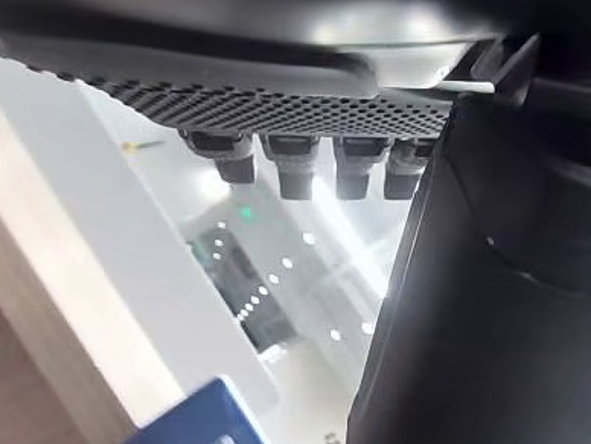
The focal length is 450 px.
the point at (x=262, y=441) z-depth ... 13.7 cm
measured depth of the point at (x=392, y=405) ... 5.1 cm
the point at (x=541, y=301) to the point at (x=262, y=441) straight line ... 11.8 cm
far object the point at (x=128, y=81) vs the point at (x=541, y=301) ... The point at (x=128, y=81)
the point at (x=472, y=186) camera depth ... 4.4 cm
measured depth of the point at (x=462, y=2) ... 4.3 cm
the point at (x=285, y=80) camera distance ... 5.9 cm
